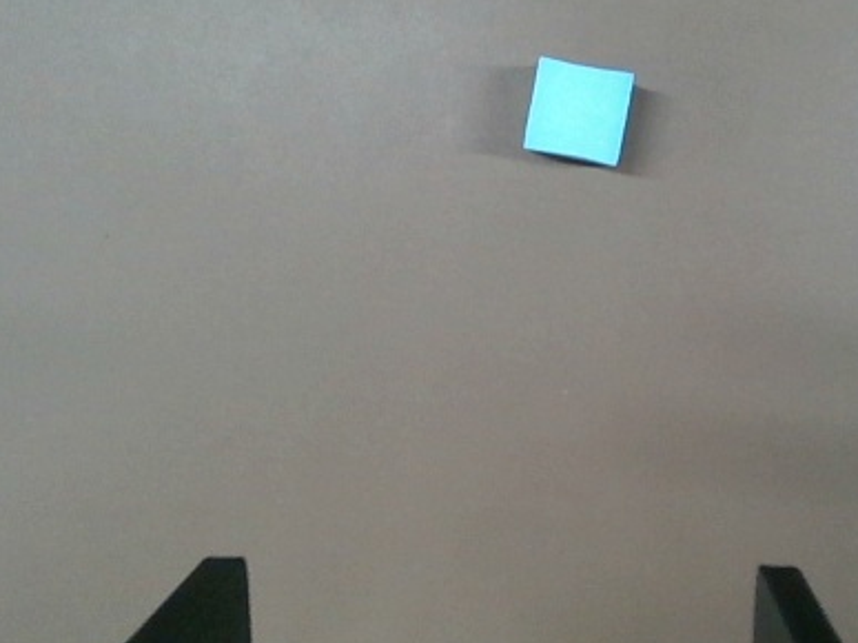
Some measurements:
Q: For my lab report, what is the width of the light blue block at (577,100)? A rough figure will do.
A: Around 63 millimetres, I'd say.
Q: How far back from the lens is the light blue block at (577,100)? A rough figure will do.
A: 550 millimetres.
